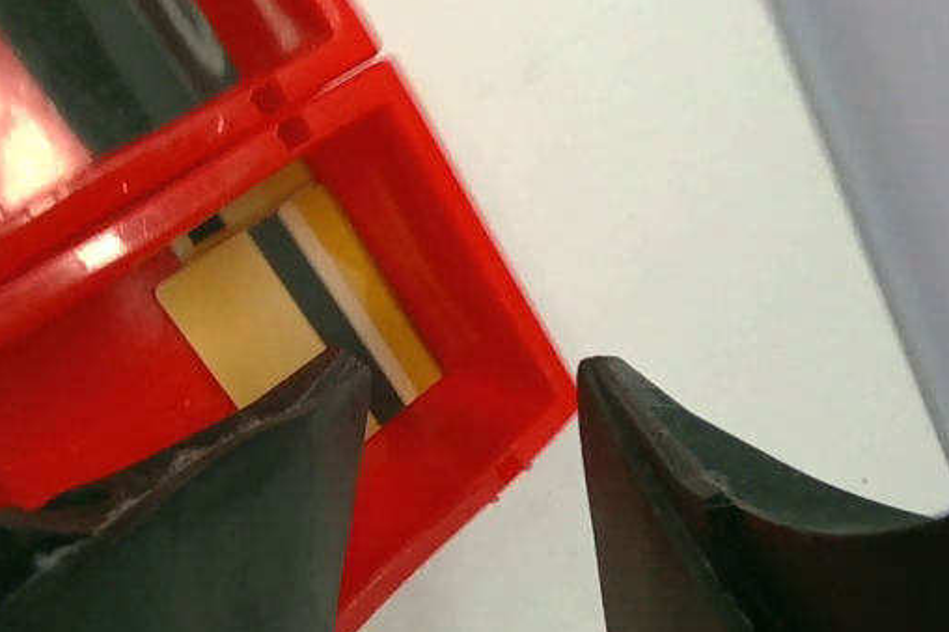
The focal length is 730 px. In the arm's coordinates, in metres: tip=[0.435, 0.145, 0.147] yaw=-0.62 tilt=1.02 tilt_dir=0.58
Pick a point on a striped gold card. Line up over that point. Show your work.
Striped gold card: pixel (267, 293)
Spot straight below the gripper: (297, 347)
Offset right in the image ≈ -0.011 m
Offset up in the image ≈ 0.018 m
Image right, in the arm's axes = (cos(yaw), sin(yaw)) = (cos(-0.62), sin(-0.62)) = (0.814, -0.581)
Image up, in the arm's axes = (-sin(yaw), cos(yaw)) = (0.581, 0.814)
Move = offset right × image right + offset up × image up = -0.011 × (0.814, -0.581) + 0.018 × (0.581, 0.814) = (0.002, 0.021) m
Goal = tip + move = (0.435, 0.145) + (0.002, 0.021) = (0.437, 0.166) m
Distance to move = √(0.002² + 0.021²) = 0.021 m
Lined up already (within 0.02 m)? 0.021 ≥ 0.02, so no
